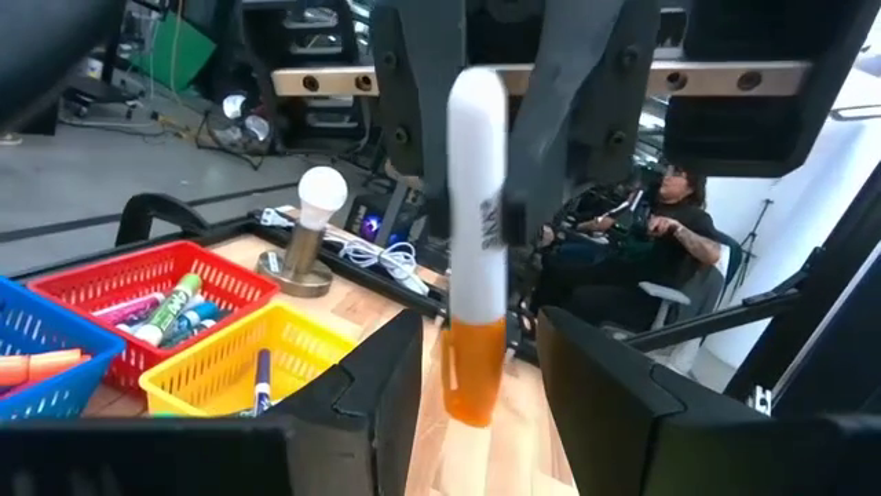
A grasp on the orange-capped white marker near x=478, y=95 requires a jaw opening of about 11 mm.
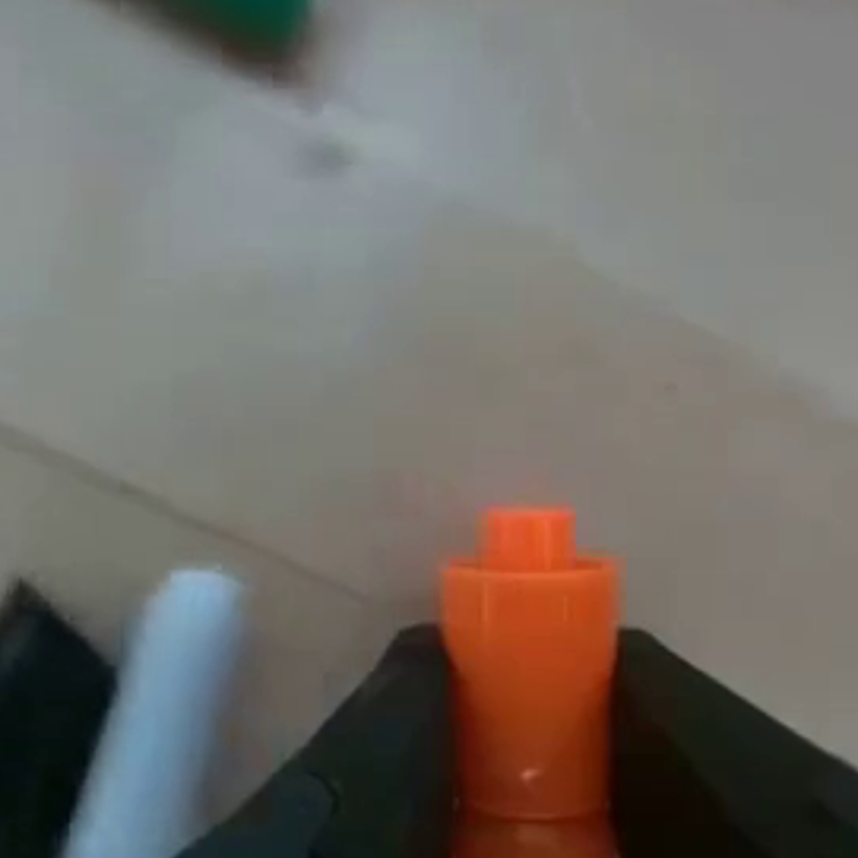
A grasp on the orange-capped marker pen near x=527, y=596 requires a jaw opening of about 15 mm.
